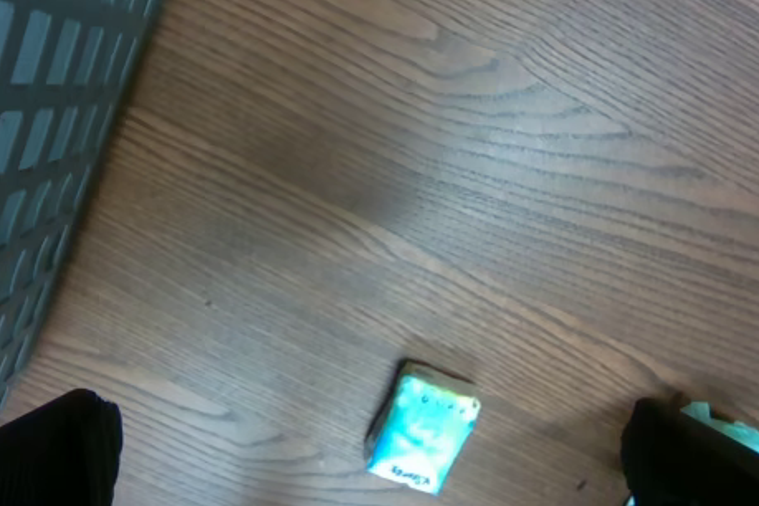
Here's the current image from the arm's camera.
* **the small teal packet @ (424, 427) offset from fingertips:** right 3.7 centimeters, down 18.7 centimeters, forward 17.9 centimeters
